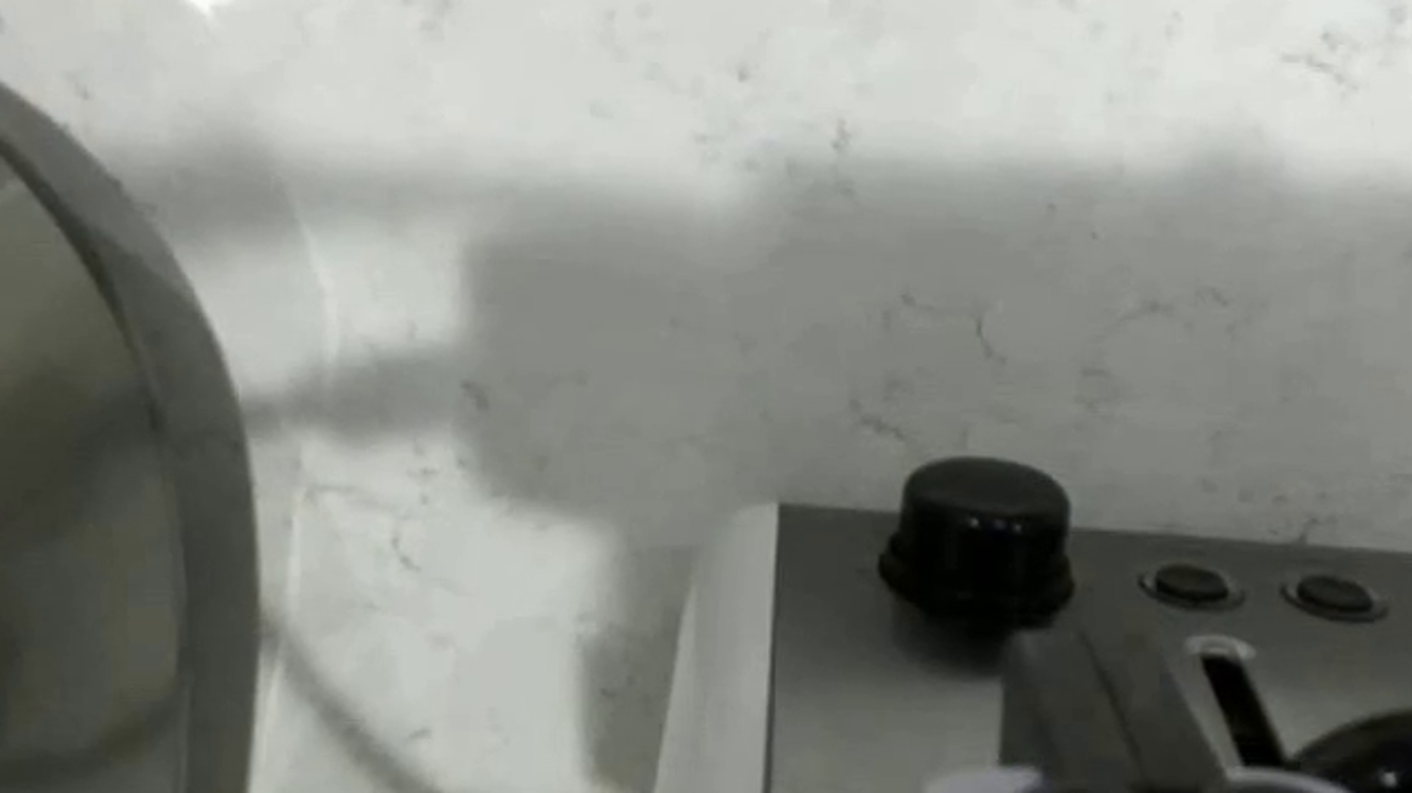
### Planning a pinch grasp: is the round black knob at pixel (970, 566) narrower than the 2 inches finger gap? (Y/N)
Y

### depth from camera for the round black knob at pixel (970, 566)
24.2 centimeters

